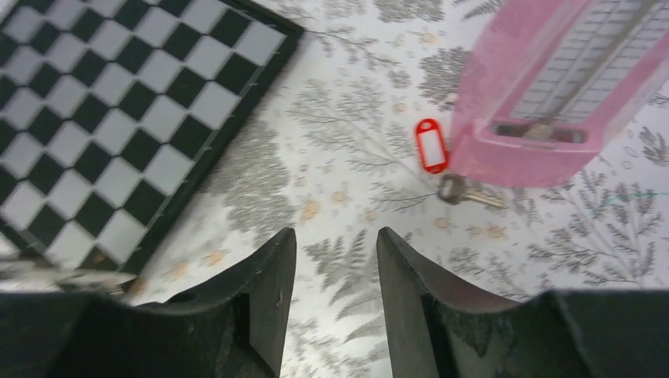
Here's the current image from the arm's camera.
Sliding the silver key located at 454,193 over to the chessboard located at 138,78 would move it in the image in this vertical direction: up.
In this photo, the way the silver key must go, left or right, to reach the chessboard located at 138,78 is left.
